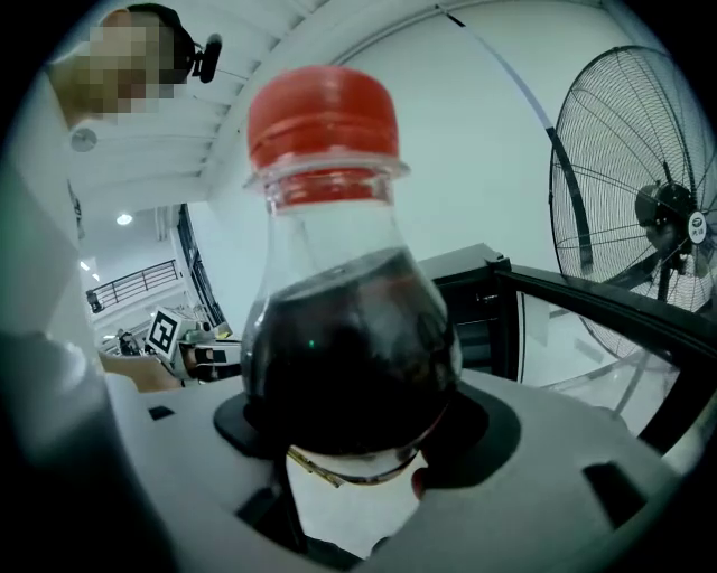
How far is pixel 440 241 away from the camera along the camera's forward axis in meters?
0.877

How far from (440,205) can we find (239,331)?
3050 mm

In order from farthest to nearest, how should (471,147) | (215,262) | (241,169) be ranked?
(215,262)
(241,169)
(471,147)

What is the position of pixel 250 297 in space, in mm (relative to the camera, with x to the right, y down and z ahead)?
(-1217, 176, 1704)

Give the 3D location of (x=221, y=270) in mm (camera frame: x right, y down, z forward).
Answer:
(-1904, -155, 1960)

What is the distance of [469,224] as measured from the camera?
776 millimetres

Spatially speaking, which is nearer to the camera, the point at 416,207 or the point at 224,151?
the point at 416,207

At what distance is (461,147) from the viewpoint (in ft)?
2.160

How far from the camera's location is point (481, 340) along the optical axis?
0.650m

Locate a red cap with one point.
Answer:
(323, 112)

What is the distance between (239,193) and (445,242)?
176.2 centimetres

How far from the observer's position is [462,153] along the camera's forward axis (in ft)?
2.199

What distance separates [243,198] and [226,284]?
1.329 metres

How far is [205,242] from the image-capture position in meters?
2.038

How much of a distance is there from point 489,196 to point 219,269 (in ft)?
9.716

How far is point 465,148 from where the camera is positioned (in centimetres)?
65.1

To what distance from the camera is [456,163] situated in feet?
2.306

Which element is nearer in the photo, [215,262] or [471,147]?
[471,147]
